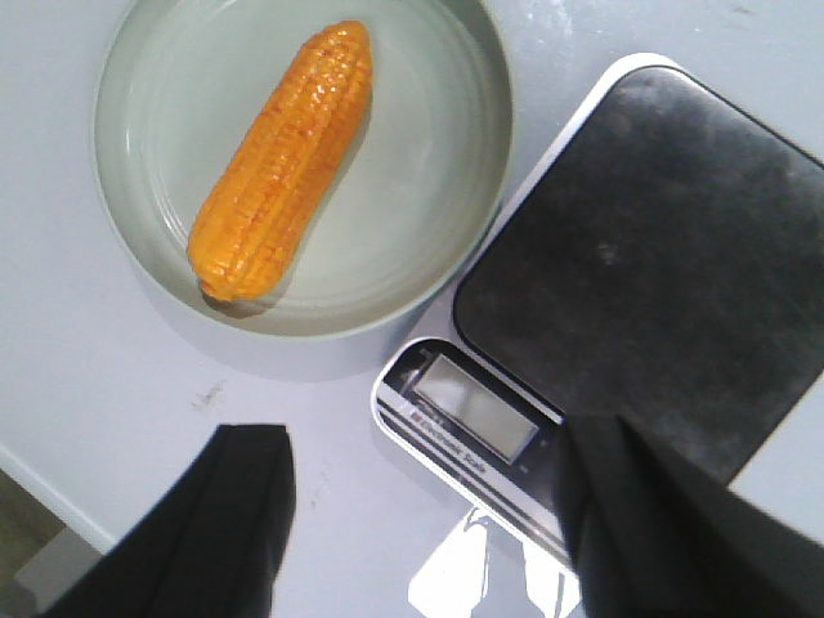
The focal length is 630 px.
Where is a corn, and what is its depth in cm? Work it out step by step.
Position in the image: (283, 162)
Edge pixels: (244, 139), (330, 183)
Size in pixels = √((330 - 244)² + (183 - 139)²) = 97 px
True size ≈ 4.1 cm
Distance from the camera = focal length · true size / size in pixels = 630 · 4.1 / 97 = 26.6 cm
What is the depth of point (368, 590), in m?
0.310
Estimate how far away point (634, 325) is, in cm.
25.9
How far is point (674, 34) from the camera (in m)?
0.292
